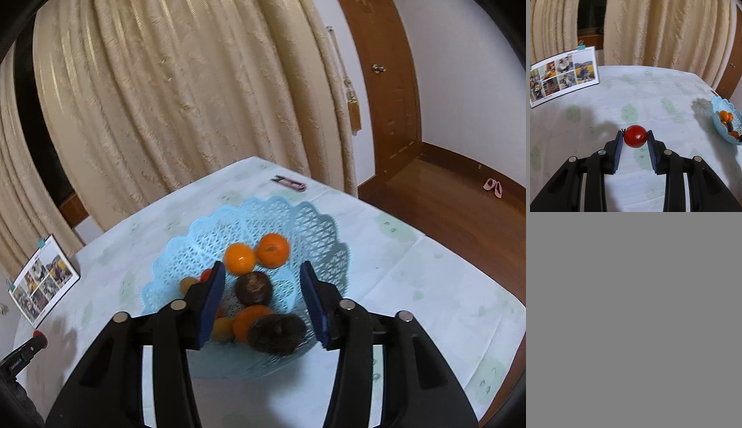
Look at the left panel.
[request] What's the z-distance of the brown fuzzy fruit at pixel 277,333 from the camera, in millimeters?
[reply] about 98 millimeters
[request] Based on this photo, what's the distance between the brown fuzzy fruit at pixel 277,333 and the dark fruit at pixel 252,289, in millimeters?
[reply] about 87 millimeters
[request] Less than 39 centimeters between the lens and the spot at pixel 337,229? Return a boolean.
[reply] true
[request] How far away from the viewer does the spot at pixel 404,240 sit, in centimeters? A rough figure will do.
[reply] about 19 centimeters
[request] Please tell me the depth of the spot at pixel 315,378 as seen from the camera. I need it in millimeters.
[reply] about 118 millimeters
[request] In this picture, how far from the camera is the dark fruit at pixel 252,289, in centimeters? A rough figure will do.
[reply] about 18 centimeters
